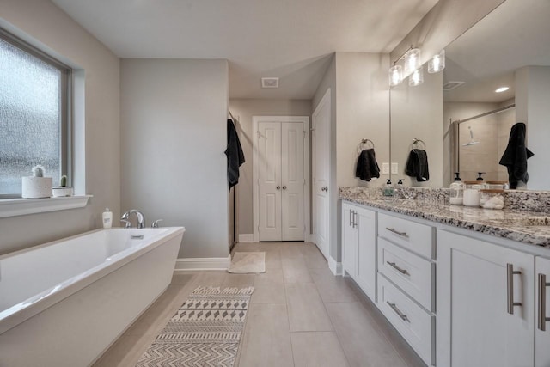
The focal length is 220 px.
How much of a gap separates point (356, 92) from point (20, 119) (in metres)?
2.91

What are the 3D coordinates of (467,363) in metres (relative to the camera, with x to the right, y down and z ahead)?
(0.75, 0.70, 0.87)

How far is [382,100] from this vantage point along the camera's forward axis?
7.89ft

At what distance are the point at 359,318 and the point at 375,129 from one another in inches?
70.9

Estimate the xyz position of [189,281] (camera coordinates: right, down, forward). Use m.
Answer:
(-0.88, 1.00, 2.30)

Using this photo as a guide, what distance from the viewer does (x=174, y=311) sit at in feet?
5.77

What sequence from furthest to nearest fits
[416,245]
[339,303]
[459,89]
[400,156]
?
1. [400,156]
2. [339,303]
3. [459,89]
4. [416,245]

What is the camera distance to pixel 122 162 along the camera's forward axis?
255cm

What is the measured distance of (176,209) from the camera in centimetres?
257

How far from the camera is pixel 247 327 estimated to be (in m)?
1.57

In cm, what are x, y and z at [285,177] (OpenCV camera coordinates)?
(18, -10, 376)

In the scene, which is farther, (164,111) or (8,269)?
(164,111)

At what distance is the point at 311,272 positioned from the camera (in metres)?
2.48

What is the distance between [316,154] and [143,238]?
245cm

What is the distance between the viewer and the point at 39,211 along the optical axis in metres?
1.62

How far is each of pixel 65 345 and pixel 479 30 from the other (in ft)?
9.18

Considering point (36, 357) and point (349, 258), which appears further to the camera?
point (349, 258)

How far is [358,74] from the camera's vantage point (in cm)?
240

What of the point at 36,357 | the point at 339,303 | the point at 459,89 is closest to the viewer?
the point at 36,357

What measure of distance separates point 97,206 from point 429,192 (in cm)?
306

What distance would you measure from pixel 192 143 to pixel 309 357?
225 centimetres

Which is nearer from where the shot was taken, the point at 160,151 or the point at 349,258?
the point at 349,258

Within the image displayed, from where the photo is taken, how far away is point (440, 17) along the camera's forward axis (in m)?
1.78
